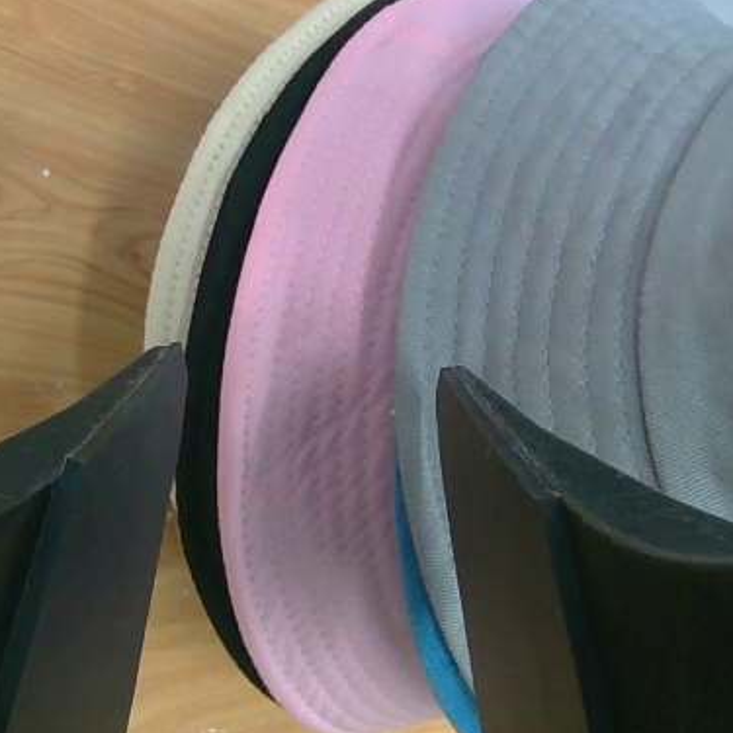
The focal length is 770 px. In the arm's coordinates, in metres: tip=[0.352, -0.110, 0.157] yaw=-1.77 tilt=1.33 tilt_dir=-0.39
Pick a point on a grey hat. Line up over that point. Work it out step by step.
Grey hat: at (667, 243)
Spot straight below the gripper: (212, 404)
Offset right in the image ~ 0.053 m
Offset up in the image ~ 0.027 m
Image right, in the arm's axes = (cos(yaw), sin(yaw)) = (cos(-1.77), sin(-1.77)) = (-0.198, -0.980)
Image up, in the arm's axes = (-sin(yaw), cos(yaw)) = (0.980, -0.198)
Move = offset right * image right + offset up * image up = 0.053 * (-0.198, -0.980) + 0.027 * (0.980, -0.198) = (0.016, -0.057) m
Target = tip + move = (0.352, -0.110) + (0.016, -0.057) = (0.368, -0.167) m
Length of the move = sqrt(0.016**2 + (-0.057)**2) = 0.059 m
Lined up before moving (within 0.02 m)? 0.059 >= 0.02, so no
